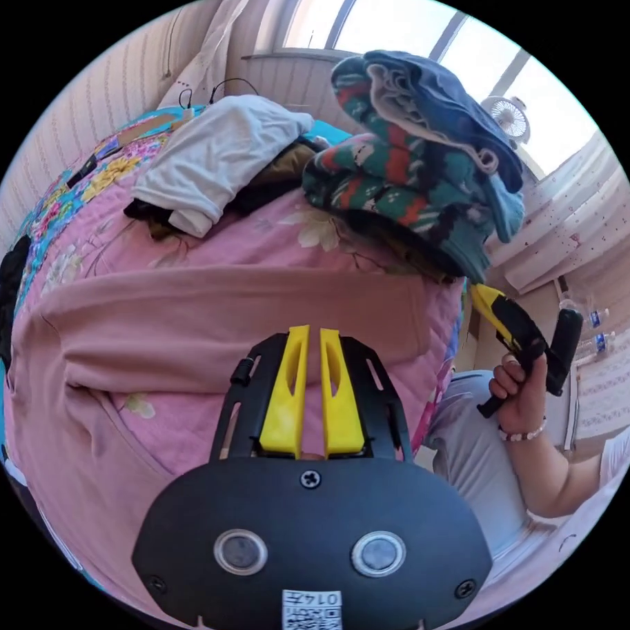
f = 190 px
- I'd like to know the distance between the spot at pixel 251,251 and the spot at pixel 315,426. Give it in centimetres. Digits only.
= 21.7
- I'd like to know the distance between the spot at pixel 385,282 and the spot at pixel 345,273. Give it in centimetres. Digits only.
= 5.9
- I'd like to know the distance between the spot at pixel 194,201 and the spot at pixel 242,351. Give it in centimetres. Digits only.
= 20.2
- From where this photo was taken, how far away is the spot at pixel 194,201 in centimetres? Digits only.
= 19.9
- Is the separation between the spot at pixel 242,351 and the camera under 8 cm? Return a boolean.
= false
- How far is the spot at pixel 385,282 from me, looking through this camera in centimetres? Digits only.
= 25.3
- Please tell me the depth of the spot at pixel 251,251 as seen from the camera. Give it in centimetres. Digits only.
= 23.5
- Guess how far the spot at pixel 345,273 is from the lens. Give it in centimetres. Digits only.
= 24.0
